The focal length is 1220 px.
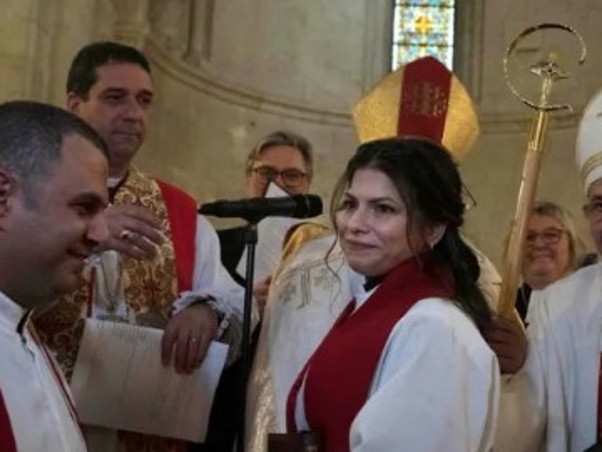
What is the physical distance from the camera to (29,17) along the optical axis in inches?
322

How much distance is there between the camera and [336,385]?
2.87 m

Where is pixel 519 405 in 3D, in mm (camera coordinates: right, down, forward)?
(664, 548, 3665)

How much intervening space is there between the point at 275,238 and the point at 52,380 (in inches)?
105

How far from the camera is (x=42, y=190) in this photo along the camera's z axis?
2.41 metres

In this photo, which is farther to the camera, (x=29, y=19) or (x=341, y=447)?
(x=29, y=19)

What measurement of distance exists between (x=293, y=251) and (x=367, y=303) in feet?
4.59

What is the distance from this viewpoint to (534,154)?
11.9 ft

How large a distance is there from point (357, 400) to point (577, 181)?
9.28 meters

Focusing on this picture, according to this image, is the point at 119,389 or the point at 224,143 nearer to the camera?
the point at 119,389

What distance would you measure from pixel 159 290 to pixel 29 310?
63.2 inches

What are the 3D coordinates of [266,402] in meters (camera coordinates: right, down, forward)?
(-0.11, 0.56, 3.86)

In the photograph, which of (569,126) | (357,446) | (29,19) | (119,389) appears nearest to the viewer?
(357,446)

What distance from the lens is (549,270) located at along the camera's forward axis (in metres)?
5.63

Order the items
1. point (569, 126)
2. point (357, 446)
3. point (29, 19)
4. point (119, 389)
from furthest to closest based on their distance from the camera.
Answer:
point (569, 126)
point (29, 19)
point (119, 389)
point (357, 446)

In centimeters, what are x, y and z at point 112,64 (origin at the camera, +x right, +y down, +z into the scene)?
(-61, -53, 404)

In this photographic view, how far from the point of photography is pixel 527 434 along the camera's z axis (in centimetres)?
363

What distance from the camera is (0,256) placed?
2398 millimetres

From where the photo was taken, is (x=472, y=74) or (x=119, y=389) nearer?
(x=119, y=389)

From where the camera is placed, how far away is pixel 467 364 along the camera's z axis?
2.65 metres

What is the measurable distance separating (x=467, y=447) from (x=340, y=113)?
10416 millimetres

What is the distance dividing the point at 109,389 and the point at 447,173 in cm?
125

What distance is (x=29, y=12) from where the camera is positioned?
322 inches
